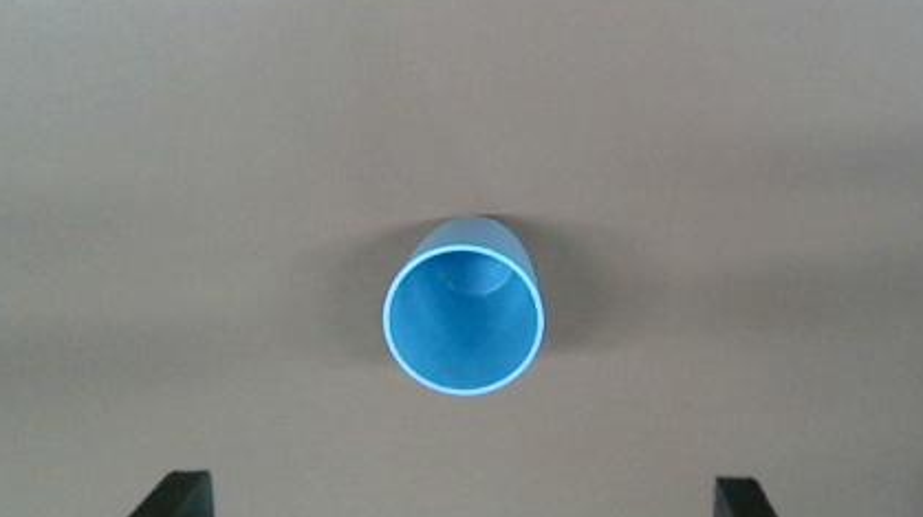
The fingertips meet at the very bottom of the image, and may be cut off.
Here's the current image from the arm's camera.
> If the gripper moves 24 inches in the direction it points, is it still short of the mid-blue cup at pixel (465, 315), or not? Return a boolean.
false
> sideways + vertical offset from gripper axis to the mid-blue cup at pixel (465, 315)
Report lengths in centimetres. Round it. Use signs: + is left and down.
[2, 5]
